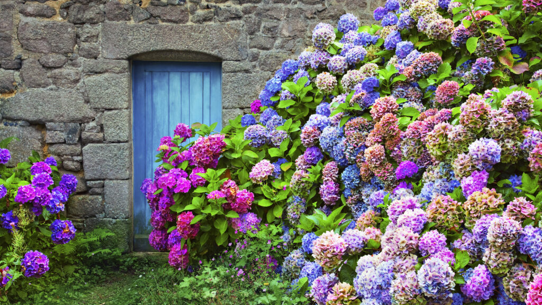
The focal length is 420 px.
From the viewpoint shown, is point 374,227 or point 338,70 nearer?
point 374,227

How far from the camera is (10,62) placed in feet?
13.9

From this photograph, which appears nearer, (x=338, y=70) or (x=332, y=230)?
(x=332, y=230)

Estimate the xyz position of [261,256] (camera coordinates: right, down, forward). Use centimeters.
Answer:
(-6, 73, 293)

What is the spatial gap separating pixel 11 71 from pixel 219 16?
2.18 meters

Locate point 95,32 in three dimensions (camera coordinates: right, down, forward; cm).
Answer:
(-177, -121, 422)

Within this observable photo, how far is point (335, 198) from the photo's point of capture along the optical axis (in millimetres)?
2873

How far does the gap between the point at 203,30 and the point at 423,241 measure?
3222 mm

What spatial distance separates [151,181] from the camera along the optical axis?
3727mm

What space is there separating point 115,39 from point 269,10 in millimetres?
1588

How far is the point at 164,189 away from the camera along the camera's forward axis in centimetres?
335

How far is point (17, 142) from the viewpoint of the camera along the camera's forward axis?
4.29 meters

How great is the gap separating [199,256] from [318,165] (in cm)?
125

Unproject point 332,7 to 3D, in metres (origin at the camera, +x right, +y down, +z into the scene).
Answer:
(0.64, -1.52, 4.38)

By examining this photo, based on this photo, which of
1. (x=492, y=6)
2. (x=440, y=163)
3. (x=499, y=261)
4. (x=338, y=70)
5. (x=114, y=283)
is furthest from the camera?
(x=114, y=283)

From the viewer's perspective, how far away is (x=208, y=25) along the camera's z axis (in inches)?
168

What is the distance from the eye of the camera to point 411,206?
214 cm

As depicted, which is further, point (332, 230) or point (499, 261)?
point (332, 230)

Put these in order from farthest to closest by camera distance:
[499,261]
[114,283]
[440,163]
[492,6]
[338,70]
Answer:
[114,283] > [338,70] > [492,6] > [440,163] > [499,261]

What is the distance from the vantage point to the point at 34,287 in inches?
138

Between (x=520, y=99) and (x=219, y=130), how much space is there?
3.20 metres

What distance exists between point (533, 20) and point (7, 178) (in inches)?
167

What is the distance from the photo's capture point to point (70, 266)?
390cm
